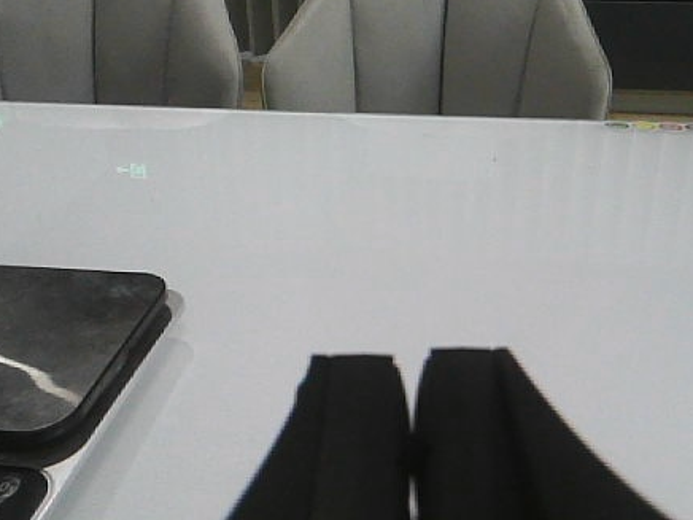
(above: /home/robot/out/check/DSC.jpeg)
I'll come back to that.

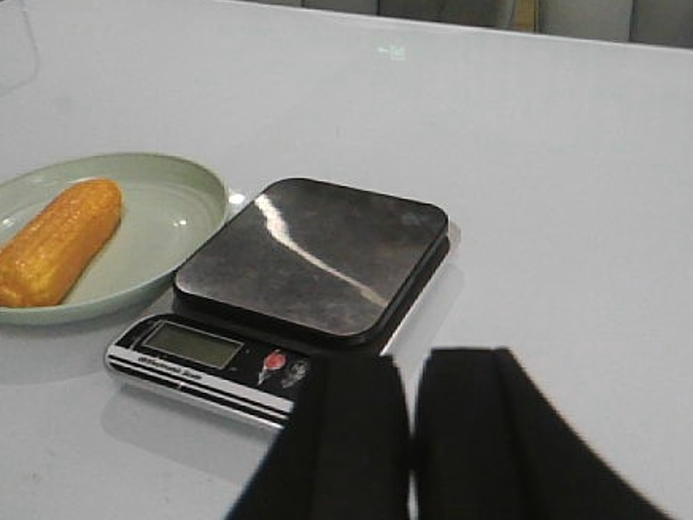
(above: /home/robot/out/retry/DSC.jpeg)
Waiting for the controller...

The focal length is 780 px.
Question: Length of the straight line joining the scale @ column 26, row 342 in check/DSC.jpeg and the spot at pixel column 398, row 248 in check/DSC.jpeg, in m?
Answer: 0.27

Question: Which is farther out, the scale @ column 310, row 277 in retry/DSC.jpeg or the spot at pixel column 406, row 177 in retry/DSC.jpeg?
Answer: spot at pixel column 406, row 177 in retry/DSC.jpeg

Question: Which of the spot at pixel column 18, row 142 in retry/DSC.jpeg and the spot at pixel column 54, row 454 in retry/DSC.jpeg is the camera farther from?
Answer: spot at pixel column 18, row 142 in retry/DSC.jpeg

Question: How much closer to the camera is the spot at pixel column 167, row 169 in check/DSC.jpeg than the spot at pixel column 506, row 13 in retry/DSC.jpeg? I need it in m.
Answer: 0.33

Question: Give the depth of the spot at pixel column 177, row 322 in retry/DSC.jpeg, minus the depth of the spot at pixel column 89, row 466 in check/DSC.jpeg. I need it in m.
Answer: 0.08

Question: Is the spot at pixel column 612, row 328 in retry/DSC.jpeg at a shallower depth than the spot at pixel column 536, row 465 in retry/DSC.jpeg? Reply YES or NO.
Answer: NO

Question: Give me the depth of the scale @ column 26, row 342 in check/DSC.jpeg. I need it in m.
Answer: 0.42

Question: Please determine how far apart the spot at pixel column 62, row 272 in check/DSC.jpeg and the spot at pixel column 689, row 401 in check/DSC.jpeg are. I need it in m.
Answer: 0.36

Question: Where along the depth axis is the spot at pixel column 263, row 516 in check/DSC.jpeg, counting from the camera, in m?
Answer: 0.08

